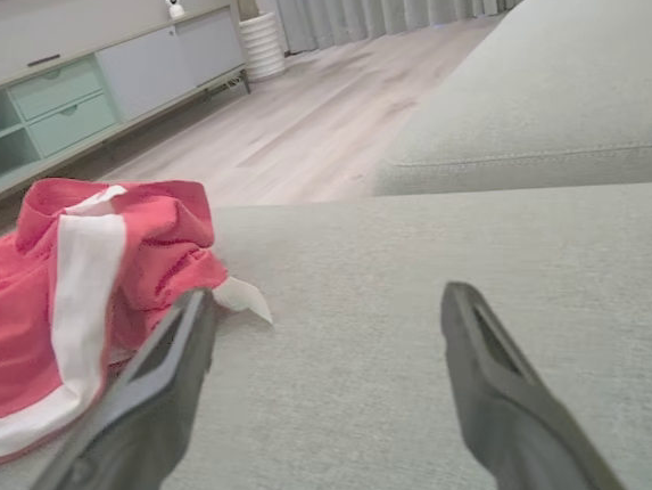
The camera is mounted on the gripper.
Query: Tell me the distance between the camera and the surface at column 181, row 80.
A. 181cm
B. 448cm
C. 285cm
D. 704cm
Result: C
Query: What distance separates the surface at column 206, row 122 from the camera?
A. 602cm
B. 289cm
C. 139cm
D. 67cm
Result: B
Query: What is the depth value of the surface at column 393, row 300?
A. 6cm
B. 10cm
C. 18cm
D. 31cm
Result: D
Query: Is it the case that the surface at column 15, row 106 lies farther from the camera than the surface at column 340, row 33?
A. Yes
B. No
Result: B
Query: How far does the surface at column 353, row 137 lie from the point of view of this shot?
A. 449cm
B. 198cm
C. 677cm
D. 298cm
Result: B
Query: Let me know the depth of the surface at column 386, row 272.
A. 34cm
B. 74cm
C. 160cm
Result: A
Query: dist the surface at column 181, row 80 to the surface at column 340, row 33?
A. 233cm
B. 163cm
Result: B
